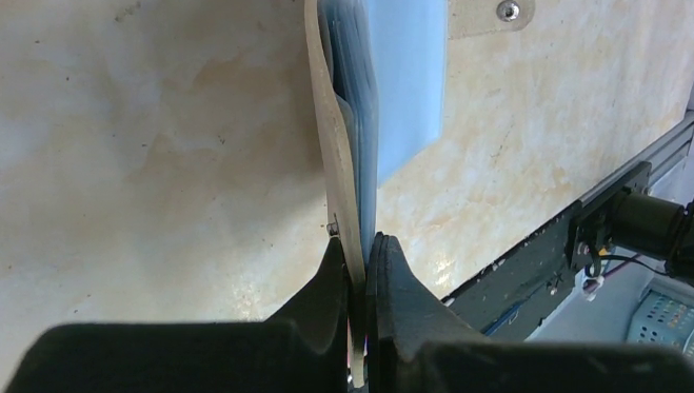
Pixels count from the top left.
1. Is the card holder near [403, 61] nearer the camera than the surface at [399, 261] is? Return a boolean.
false
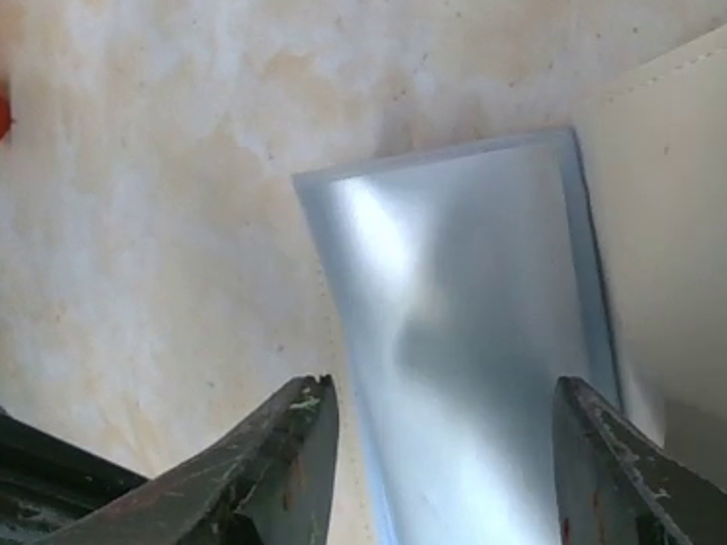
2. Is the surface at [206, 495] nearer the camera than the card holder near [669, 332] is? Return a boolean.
true
